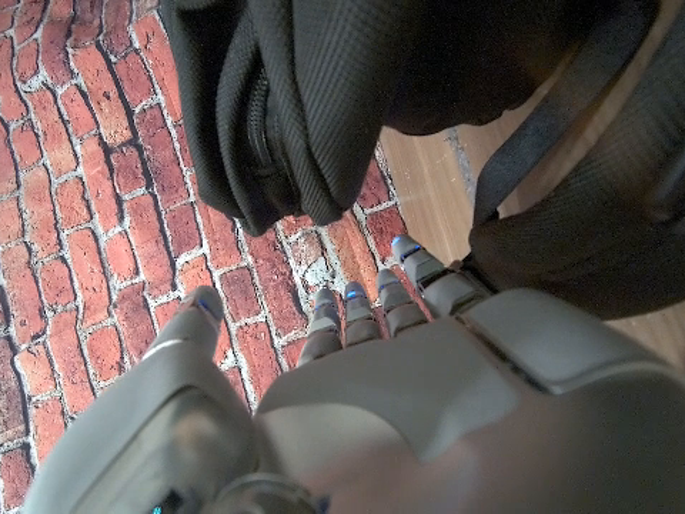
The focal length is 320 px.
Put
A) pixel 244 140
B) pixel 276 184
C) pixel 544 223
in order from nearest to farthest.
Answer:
1. pixel 544 223
2. pixel 244 140
3. pixel 276 184

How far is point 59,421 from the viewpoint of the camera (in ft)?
1.69

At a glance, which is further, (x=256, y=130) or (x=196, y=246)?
(x=196, y=246)

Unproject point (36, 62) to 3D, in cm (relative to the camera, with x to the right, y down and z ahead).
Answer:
(-62.3, -36.4, 59.8)

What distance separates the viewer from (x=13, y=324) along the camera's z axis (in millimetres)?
541

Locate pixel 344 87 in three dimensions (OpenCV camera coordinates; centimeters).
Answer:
(0.0, -3.3, 7.0)

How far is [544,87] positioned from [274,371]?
1.592ft

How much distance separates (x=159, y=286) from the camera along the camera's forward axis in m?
0.55

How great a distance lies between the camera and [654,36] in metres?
0.11

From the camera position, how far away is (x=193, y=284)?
542mm

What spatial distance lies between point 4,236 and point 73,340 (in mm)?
249

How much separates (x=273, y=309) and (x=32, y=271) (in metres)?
0.48

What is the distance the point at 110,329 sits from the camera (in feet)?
1.77

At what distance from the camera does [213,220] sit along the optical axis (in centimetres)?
55.8

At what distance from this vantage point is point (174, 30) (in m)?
0.10

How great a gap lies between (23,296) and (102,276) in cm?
16.0

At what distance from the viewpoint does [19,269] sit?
1.825ft

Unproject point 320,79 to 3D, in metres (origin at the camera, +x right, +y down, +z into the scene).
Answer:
(-0.005, -0.036, 0.071)

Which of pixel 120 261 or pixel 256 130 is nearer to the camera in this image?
pixel 256 130

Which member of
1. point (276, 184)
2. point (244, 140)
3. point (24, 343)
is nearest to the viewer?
point (244, 140)

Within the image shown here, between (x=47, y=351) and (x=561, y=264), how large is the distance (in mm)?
764

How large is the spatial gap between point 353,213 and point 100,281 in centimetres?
48.3

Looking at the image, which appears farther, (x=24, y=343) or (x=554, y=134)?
(x=24, y=343)
